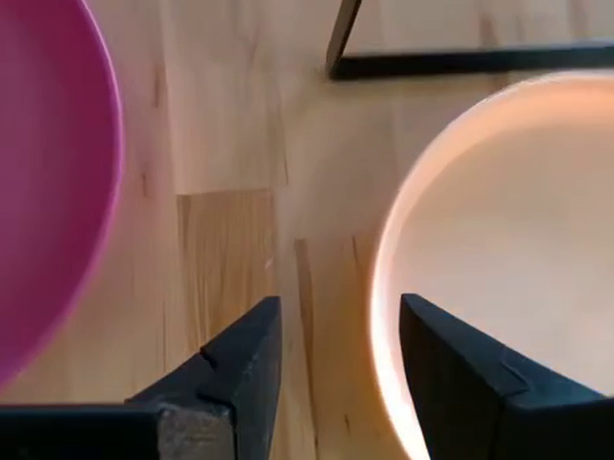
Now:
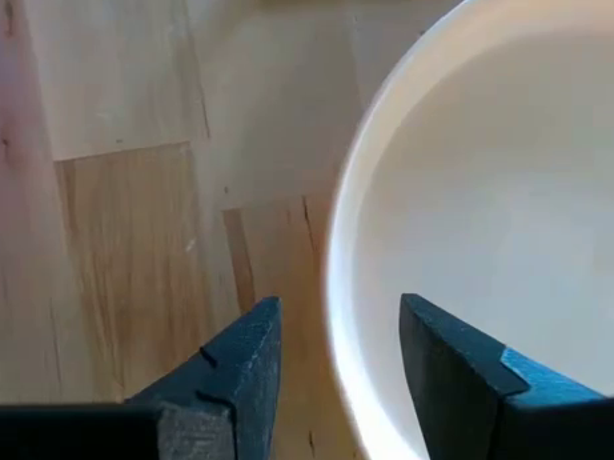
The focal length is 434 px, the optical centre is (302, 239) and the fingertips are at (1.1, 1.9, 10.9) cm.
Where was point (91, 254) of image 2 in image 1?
[196, 266]
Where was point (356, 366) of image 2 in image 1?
[389, 368]
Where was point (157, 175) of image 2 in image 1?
[248, 210]
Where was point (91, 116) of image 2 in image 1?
[205, 164]
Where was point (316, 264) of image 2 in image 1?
[362, 287]
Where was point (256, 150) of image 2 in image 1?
[321, 197]
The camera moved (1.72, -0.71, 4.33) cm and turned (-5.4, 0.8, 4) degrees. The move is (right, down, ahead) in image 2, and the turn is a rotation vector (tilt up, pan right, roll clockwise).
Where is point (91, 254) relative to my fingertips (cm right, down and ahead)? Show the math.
Same point in image 1: (196, 266)
Lens distortion: small
Without the rotation = (196, 266) rotated by (5.4, -0.8, -4) degrees = (191, 233)
Parallax in x = 191 - 91 = 100 px
Pixels from centre = 191 - 302 = -111 px
Depth = (focal length * move right - pixels from centre * move ahead) / parallax = (434 * 1.72 - (-111) * 4.33) / 100 = (746.48 - (-480.63)) / 100 = 1227.11 / 100 = 12.3 cm
Right of the camera = (x - centre x) * depth / focal length = (91 - 302) * 12.3 / 434 = -6.0 cm
Down from the camera = (y - centre y) * depth / focal length = (254 - 239) * 12.3 / 434 = 0.4 cm
Offset = (right, down, depth) - fingertips = (-6.0, 0.4, 12.3) - (1.1, 1.9, 10.9) = (-7.1, -1.5, 1.4) cm
Between the fingers? no
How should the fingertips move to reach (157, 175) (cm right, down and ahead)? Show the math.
Same point in image 1: (248, 210)
Lens distortion: small
Without the rotation = (248, 210) rotated by (5.4, -0.8, -4) degrees = (238, 173)
Parallax in x = 238 - 157 = 81 px
Pixels from centre = 238 - 302 = -64 px
Depth = (focal length * move right - pixels from centre * move ahead) / parallax = (434 * 1.72 - (-64) * 4.33) / 81 = (746.48 - (-277.12)) / 81 = 1023.6 / 81 = 12.6 cm
Right of the camera = (x - centre x) * depth / focal length = (157 - 302) * 12.6 / 434 = -4.2 cm
Down from the camera = (y - centre y) * depth / focal length = (175 - 239) * 12.6 / 434 = -1.9 cm
Offset = (right, down, depth) - fingertips = (-4.2, -1.9, 12.6) - (1.1, 1.9, 10.9) = (-5.3, -3.8, 1.7) cm
Between the fingers? no
